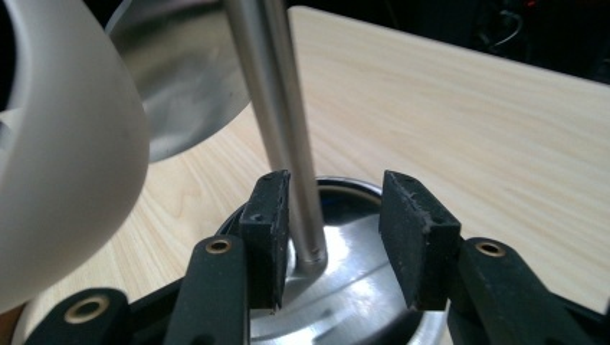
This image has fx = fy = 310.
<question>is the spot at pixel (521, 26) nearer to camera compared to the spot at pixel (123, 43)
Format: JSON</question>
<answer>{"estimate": false}</answer>
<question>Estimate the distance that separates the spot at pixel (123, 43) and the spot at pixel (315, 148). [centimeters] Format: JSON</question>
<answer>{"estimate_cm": 17.9}</answer>
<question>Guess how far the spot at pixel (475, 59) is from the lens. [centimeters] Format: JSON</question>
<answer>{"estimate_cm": 34.8}</answer>
